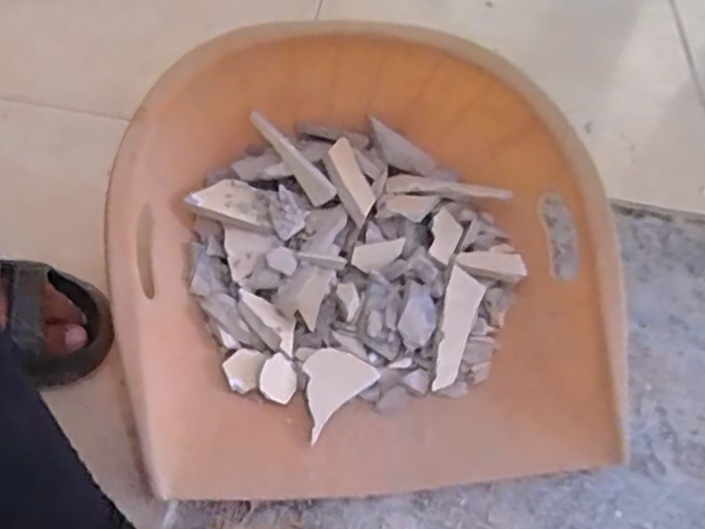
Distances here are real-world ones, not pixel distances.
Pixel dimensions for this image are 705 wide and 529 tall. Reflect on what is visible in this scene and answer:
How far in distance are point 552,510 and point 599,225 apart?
9.61 inches

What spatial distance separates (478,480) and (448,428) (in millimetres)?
46

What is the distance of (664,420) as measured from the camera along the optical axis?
23.39 inches

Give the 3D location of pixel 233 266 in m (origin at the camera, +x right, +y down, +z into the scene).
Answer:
(-0.109, 0.002, 0.586)

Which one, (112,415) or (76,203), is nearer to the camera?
(112,415)

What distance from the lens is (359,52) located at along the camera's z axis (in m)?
0.632

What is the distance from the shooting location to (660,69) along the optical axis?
35.40 inches

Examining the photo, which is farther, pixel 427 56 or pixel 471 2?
pixel 471 2

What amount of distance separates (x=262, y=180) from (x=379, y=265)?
0.141m

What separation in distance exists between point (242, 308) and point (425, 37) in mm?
311

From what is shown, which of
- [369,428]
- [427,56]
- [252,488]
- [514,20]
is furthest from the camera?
[514,20]

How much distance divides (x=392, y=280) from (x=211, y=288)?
6.38 inches

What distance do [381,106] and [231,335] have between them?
0.925ft

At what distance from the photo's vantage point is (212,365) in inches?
21.26

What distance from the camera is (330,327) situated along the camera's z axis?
0.573 m

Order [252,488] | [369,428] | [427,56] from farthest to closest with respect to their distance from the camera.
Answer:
[427,56] → [369,428] → [252,488]

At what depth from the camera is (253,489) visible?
483mm

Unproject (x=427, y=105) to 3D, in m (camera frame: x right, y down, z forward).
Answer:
(0.073, -0.158, 0.655)

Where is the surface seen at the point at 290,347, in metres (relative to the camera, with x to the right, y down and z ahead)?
(-0.054, 0.071, 0.558)

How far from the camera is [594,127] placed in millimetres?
820

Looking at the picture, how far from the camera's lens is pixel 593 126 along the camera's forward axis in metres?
0.819

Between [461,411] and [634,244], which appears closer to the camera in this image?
[461,411]

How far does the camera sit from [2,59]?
0.752 meters
